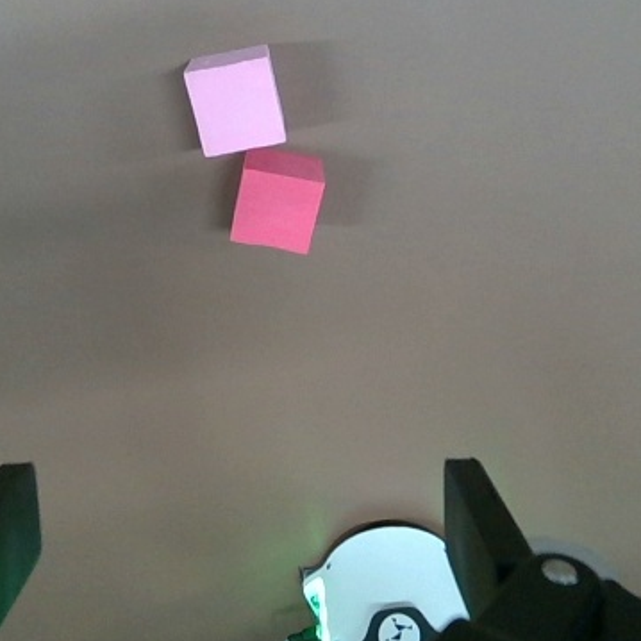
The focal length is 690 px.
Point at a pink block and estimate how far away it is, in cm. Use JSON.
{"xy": [281, 183], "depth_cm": 50.2}
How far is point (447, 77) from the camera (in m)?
0.530
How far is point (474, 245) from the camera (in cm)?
58.8
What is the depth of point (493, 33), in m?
0.516
